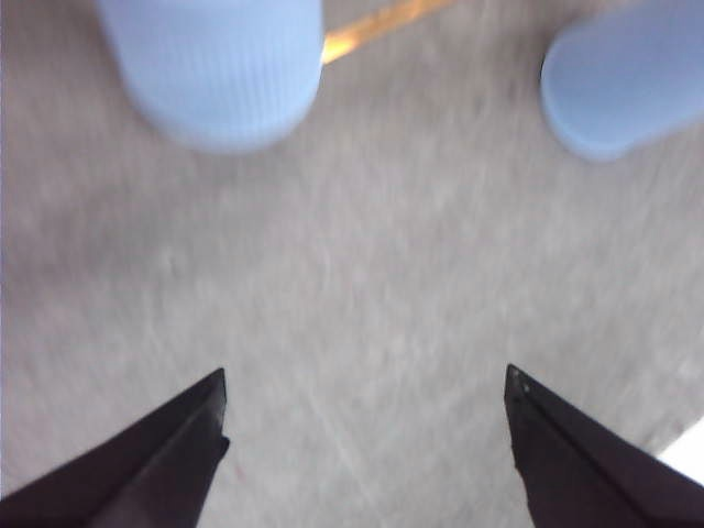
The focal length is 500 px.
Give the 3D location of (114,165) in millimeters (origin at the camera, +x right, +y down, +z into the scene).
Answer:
(-122, -48, 244)

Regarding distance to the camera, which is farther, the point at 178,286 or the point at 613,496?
the point at 178,286

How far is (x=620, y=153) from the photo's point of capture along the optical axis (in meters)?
0.322

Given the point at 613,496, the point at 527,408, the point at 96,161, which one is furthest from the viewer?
the point at 96,161

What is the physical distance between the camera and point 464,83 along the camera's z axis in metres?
0.292

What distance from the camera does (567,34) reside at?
0.299 meters

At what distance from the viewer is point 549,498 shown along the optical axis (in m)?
0.102

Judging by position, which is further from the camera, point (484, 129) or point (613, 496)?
point (484, 129)

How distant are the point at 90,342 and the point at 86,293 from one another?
2.4 centimetres

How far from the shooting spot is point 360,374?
27.8 centimetres

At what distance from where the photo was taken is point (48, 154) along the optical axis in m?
0.237

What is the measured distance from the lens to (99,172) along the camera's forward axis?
0.243 meters

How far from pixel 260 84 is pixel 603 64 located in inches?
7.26

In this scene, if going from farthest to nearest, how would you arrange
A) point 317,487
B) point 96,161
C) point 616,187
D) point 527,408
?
point 616,187 → point 317,487 → point 96,161 → point 527,408

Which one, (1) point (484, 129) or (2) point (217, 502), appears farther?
(1) point (484, 129)

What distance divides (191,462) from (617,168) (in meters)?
0.310

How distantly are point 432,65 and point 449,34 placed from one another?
0.021 metres

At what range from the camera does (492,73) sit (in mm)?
297

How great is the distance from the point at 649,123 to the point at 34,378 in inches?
13.23

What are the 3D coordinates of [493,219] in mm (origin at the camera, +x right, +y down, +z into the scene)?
(76, -26, 299)

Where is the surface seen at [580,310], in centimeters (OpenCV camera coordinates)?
(13.4, 3.0, 31.5)

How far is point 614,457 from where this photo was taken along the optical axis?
86 millimetres

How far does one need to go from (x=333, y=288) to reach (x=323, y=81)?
0.112 m
